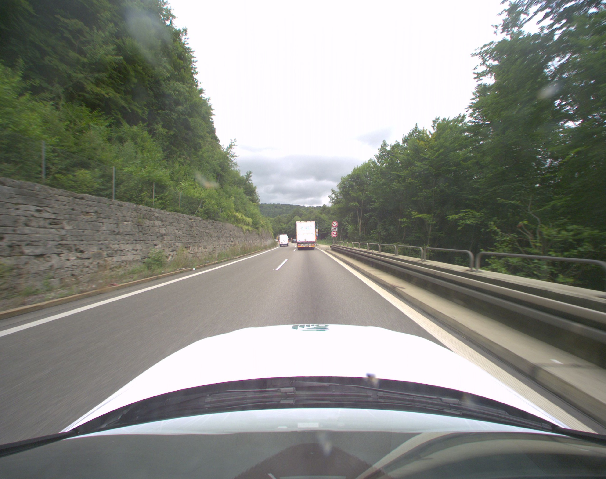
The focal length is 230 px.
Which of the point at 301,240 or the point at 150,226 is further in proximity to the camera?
the point at 301,240

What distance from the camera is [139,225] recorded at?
10.3m

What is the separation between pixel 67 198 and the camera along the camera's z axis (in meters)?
7.43

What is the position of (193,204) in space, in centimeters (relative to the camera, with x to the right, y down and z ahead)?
(-840, -243, 1674)

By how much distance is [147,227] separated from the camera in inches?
428

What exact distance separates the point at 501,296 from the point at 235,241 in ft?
73.6

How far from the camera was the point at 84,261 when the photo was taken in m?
7.47

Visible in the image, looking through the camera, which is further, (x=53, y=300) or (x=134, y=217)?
(x=134, y=217)

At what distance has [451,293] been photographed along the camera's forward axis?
4886 mm

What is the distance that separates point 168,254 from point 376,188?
17.0m

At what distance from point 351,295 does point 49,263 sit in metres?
8.51

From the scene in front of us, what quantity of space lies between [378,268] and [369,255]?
44.5 inches

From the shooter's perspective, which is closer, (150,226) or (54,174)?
(54,174)

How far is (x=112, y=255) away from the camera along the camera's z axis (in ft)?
27.8

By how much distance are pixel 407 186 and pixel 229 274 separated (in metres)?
14.0

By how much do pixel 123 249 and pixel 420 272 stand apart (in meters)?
10.9

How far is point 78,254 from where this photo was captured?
23.9 feet

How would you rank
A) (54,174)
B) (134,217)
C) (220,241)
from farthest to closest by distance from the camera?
1. (220,241)
2. (134,217)
3. (54,174)

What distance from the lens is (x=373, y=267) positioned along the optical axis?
34.2 feet

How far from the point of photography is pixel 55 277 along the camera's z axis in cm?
644

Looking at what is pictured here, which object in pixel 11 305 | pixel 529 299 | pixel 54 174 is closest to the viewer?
pixel 529 299

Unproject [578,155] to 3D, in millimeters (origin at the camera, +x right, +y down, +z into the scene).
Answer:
(8994, -2694, 7505)

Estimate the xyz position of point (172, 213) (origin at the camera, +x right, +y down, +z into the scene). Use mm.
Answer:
(-7975, -1408, 13383)
